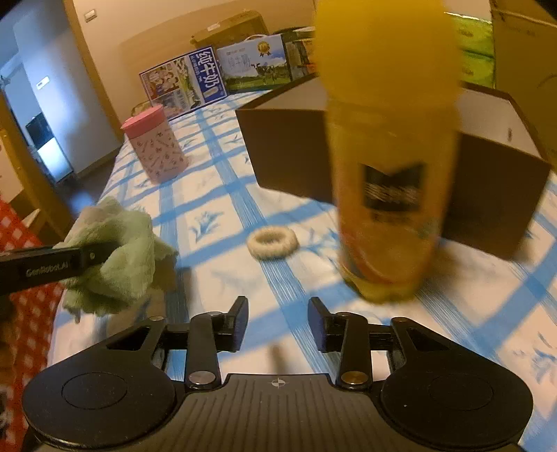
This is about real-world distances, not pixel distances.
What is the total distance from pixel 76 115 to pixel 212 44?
79.76 inches

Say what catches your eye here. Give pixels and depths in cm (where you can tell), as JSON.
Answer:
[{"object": "brown box", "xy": [487, 195], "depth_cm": 17.0}, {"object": "cream fluffy ring", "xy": [273, 242]}, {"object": "tall orange juice bottle", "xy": [390, 167], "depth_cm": 12.5}]

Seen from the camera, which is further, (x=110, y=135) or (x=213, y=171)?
(x=110, y=135)

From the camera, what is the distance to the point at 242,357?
200mm

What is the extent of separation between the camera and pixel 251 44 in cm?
70.6

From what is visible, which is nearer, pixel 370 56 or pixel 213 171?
pixel 370 56

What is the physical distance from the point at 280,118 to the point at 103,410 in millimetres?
276

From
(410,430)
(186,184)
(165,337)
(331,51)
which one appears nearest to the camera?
(410,430)

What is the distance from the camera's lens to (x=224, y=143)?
1.702ft

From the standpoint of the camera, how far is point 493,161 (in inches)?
5.81

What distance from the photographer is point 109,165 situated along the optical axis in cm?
234.5

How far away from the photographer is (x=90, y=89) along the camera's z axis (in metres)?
1.845

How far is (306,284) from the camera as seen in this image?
24.0 cm

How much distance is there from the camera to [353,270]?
205mm

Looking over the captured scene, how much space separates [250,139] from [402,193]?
0.742 feet

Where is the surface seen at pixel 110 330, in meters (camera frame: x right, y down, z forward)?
(-0.192, 0.104, 0.241)

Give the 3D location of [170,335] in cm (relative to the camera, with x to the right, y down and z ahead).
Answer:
(-3.9, 3.4, 8.4)

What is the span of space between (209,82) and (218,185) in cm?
66.5
